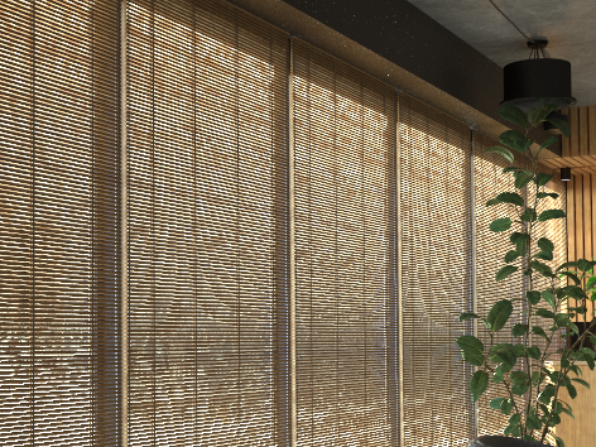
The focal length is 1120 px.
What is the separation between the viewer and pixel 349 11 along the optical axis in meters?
6.00

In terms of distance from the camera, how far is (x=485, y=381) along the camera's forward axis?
313 inches

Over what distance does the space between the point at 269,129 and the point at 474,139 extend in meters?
3.26

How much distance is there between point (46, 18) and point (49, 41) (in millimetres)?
82

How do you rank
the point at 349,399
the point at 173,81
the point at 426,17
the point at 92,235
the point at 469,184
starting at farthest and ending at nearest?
the point at 469,184 → the point at 426,17 → the point at 349,399 → the point at 173,81 → the point at 92,235

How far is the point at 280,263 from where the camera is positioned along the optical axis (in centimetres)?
567

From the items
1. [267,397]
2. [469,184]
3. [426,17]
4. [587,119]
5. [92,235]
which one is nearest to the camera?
[92,235]

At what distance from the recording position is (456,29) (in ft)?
24.3

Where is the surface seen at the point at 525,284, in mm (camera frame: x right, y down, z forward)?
(1954, 528, 9609)

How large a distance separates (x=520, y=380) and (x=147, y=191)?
4.31 m

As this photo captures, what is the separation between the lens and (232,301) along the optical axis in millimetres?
5228

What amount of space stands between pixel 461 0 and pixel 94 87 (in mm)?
3070

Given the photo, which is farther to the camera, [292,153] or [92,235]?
[292,153]

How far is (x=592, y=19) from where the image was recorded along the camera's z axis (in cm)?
721

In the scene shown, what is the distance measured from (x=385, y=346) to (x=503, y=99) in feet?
8.29

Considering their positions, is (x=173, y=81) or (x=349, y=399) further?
(x=349, y=399)

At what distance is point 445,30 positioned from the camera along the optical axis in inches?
289

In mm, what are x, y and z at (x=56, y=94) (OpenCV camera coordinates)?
(-897, -478, 4179)

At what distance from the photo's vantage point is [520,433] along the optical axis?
329 inches

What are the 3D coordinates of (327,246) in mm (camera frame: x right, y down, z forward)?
(163, 131, 6180)

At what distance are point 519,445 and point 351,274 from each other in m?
1.35

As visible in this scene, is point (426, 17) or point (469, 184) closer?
point (426, 17)

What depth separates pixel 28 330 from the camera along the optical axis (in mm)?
3950
